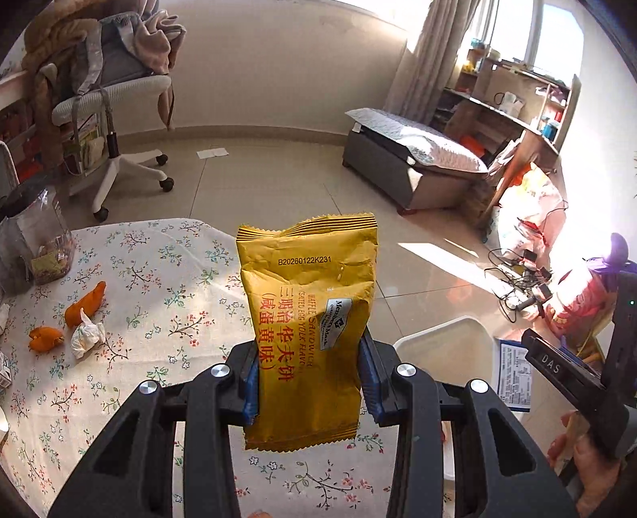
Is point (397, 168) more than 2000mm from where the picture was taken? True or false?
False
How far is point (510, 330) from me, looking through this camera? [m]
0.73m
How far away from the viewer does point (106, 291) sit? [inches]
10in
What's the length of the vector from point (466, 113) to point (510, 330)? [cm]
146cm
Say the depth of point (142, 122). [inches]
46in
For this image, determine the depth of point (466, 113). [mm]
1302mm
